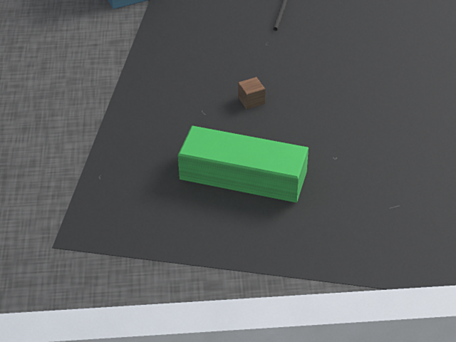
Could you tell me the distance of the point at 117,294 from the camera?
2.454ft

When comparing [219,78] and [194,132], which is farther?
[219,78]

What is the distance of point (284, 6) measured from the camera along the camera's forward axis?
1027 mm

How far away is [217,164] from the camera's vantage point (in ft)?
2.66

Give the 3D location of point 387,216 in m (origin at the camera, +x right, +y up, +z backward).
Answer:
(0.142, -0.040, -0.805)

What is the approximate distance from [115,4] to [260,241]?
38.4cm

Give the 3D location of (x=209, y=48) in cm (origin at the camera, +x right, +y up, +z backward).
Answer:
(-2.0, 13.4, -98.1)

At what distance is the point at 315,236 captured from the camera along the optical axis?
2.588ft

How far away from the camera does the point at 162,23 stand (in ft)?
3.33

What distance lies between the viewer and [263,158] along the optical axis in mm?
810

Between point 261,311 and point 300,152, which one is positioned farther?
point 300,152

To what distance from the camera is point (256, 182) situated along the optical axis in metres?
0.81

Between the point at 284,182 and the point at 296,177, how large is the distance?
1.3cm

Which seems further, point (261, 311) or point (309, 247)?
point (309, 247)

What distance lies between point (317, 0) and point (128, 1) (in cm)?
21.8

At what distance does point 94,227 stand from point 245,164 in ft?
0.48

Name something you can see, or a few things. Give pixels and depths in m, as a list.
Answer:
- cube (251, 92): 0.896 m

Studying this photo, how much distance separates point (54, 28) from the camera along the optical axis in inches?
39.83
